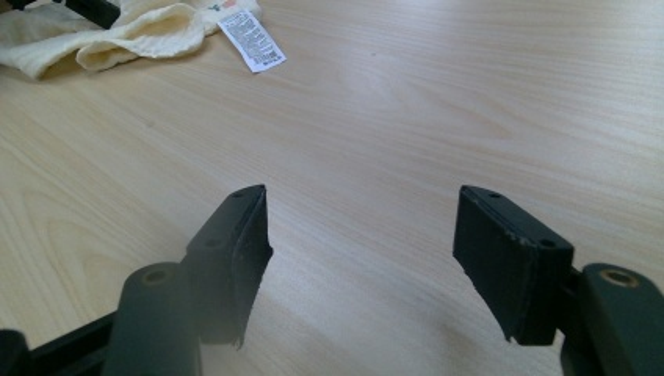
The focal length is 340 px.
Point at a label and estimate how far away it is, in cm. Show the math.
Position in the image: (251, 39)
Edge pixels: (238, 50), (265, 31)
Apparent size = sqrt((265 - 238)^2 + (50 - 31)^2) = 33 px
Actual size: about 2.7 cm
Distance = focal length * actual size / apparent size = 340 * 2.7 / 33 = 27.8 cm
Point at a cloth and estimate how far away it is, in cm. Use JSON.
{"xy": [118, 30], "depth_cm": 29.9}
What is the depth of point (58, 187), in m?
0.20
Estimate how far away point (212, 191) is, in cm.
18.1
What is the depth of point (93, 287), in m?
0.16
